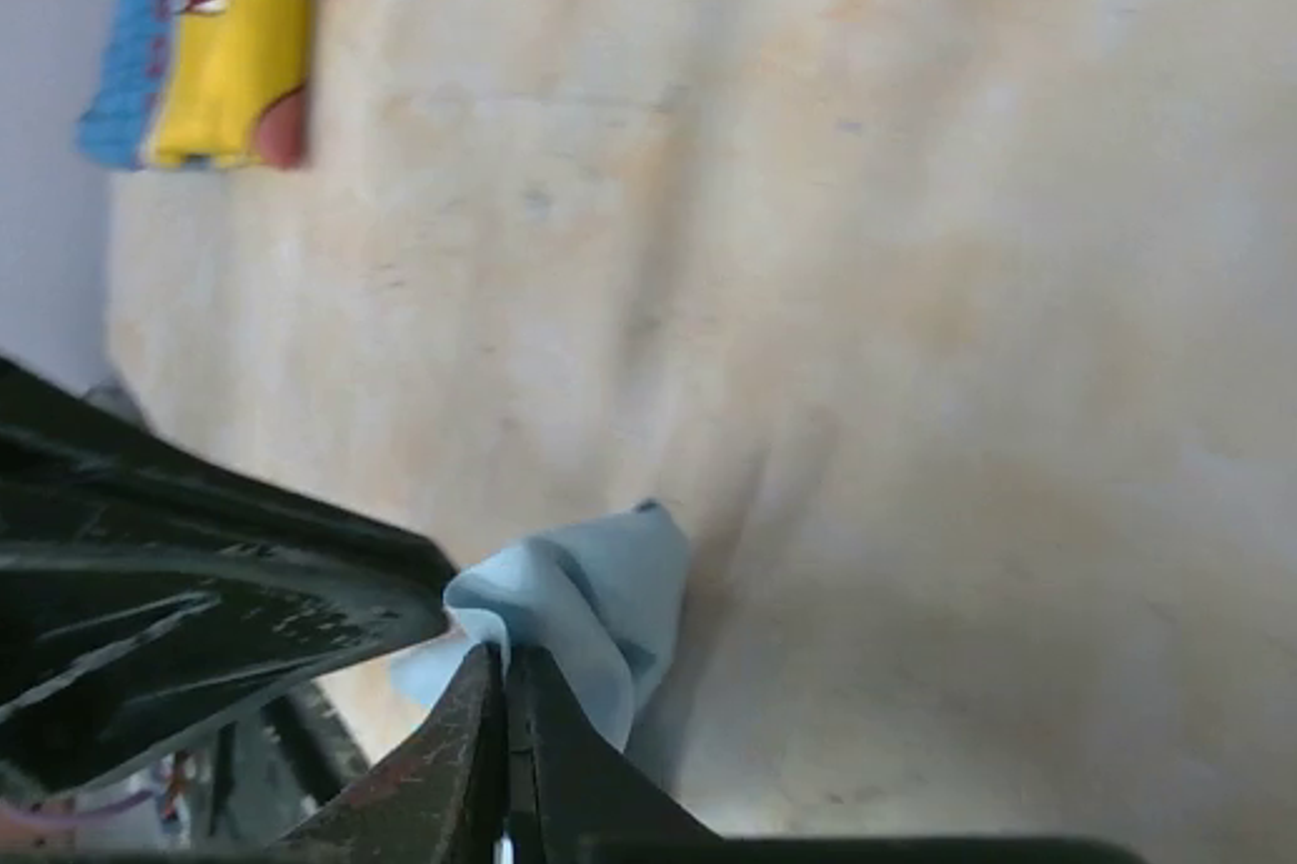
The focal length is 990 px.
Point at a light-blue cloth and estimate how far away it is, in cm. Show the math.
Location: (587, 592)
Edges: (448, 583), (678, 635)
Size in pixels = sqrt((678 - 448)**2 + (635 - 583)**2) = 236 px
True size ~ 3.9 cm
Depth = focal length * true size / size in pixels = 990 * 3.9 / 236 = 16.4 cm
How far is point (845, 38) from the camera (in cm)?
13.4
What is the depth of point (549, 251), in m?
0.198
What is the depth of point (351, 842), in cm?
7.8
